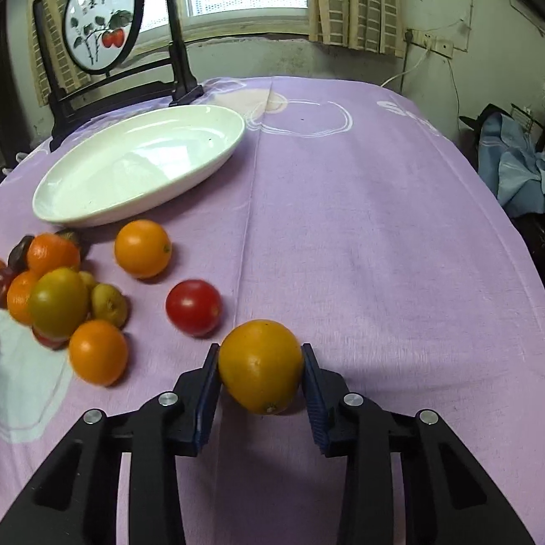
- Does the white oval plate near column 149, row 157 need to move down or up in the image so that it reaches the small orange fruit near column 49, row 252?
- Down
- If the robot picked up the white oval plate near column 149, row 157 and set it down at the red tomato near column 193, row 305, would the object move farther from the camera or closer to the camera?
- Closer
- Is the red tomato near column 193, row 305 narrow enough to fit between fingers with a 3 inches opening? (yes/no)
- Yes
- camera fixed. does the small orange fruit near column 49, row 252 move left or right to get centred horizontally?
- Right
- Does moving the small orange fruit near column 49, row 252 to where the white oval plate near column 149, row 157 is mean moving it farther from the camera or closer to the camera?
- Farther
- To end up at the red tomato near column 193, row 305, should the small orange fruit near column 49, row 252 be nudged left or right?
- Right
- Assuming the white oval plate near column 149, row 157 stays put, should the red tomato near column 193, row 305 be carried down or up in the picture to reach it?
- Up
